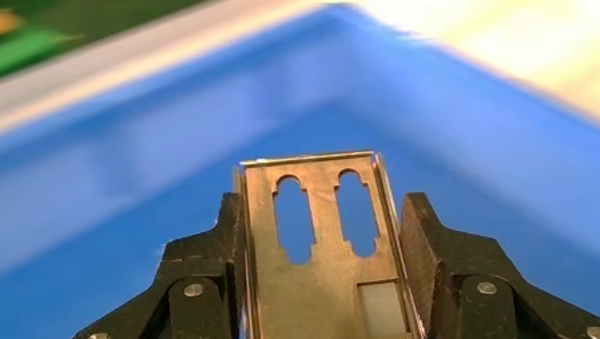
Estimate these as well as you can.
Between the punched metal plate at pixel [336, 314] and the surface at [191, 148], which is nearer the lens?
The punched metal plate at pixel [336, 314].
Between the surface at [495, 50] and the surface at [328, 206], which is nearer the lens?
The surface at [328, 206].
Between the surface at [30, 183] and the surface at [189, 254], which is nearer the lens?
The surface at [189, 254].
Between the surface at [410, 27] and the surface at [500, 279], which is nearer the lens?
The surface at [500, 279].
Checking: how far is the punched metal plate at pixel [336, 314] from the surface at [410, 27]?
I'd say 15.8 inches.
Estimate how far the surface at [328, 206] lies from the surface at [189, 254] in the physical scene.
Straight line: 2.1 inches.
